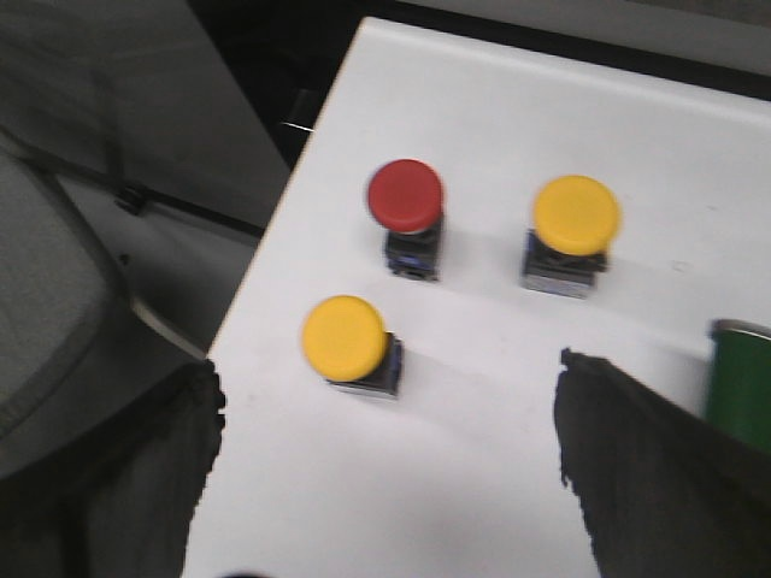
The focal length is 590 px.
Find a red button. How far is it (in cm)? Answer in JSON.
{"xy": [405, 189], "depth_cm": 27.9}
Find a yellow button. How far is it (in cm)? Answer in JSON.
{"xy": [576, 213], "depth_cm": 26.4}
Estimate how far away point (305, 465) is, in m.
0.311
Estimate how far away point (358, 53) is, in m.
0.409
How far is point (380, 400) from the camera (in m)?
0.318
